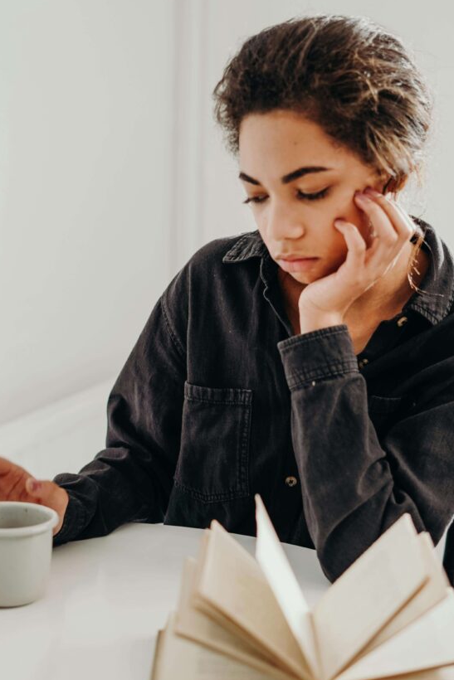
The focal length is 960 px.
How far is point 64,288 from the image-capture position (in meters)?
2.12

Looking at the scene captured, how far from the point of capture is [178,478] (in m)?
1.31

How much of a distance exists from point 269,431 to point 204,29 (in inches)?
61.1

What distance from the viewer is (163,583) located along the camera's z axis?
1.01m

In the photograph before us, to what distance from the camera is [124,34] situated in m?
2.27

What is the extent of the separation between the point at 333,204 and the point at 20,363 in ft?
3.34

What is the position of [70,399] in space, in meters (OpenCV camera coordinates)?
(-0.35, 0.13, 2.12)

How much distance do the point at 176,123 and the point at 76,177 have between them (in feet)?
1.73

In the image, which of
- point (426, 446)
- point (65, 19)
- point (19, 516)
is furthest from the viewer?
point (65, 19)

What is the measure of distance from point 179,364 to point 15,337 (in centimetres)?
69

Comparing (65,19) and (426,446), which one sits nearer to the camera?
(426,446)

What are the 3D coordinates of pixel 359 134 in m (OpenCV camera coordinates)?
(0.15, -0.24, 1.12)

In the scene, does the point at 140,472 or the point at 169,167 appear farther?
the point at 169,167

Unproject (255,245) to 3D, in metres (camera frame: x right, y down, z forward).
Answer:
(0.04, -0.13, 1.37)

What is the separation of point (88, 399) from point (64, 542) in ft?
3.48

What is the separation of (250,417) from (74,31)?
112 centimetres

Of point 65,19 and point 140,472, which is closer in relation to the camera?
point 140,472

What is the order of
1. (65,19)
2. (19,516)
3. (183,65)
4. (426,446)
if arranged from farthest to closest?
(183,65), (65,19), (426,446), (19,516)

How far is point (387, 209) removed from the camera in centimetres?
117

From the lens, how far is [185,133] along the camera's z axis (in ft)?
8.41

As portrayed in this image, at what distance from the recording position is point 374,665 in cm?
73

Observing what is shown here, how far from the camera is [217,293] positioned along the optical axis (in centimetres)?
136

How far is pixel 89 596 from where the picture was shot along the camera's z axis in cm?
96
